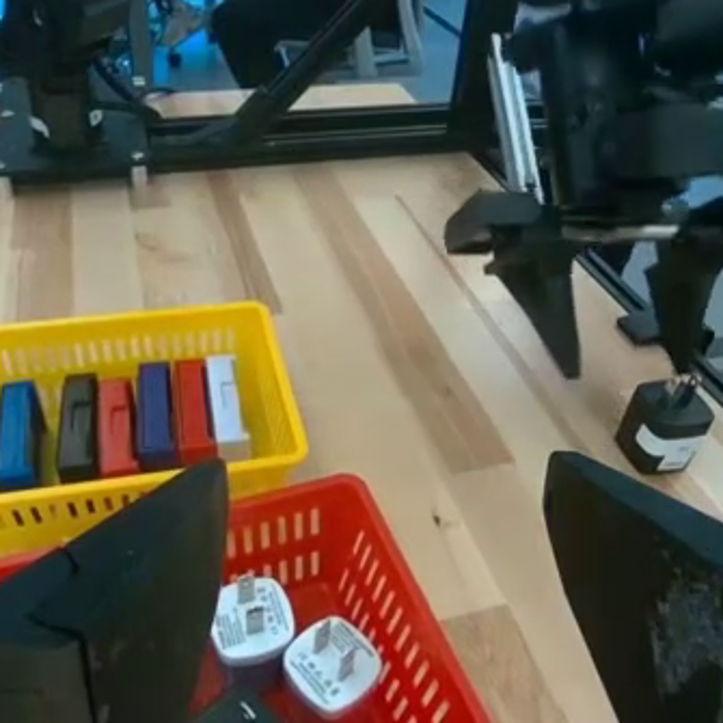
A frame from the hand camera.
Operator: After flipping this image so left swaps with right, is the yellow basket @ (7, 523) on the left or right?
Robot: right
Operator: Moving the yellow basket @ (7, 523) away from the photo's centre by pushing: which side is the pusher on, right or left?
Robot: right
